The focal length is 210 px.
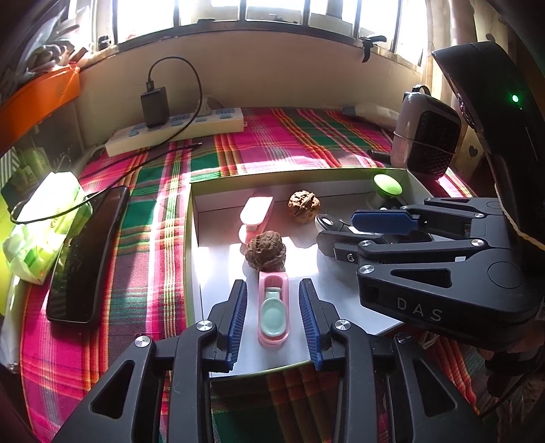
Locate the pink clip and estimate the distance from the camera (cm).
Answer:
(273, 308), 11.0 cm

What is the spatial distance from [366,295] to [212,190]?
5.67 inches

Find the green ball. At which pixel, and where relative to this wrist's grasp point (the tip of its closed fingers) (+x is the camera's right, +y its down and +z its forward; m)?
(387, 183), offset (0.117, -0.083, 0.057)

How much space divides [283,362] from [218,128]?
327 millimetres

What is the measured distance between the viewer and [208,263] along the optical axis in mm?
152

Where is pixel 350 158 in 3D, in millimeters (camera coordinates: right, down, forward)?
(114, -107, 279)

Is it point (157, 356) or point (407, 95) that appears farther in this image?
point (407, 95)

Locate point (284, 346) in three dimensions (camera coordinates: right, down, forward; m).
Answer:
(0.008, 0.072, 0.117)

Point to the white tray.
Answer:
(196, 238)

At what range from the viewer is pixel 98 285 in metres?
0.120

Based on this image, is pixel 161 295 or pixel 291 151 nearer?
pixel 161 295

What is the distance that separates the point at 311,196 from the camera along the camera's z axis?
0.174 meters

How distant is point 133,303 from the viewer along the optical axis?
126 millimetres

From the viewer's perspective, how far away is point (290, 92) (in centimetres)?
41.1

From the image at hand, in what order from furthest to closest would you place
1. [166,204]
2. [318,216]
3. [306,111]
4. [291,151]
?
[306,111] → [291,151] → [166,204] → [318,216]

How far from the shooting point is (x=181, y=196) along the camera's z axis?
204 mm

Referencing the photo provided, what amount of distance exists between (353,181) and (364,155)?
0.131 metres

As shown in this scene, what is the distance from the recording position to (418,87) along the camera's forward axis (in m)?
0.208

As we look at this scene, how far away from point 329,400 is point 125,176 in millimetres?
296

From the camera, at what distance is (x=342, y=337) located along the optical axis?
69mm
